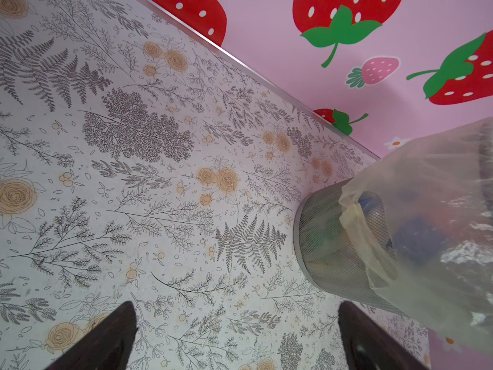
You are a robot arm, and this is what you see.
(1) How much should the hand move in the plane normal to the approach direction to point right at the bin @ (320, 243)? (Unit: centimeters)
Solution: Right 13.8 cm, down 14.9 cm
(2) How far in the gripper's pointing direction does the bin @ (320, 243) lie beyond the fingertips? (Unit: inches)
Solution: 8.7 in
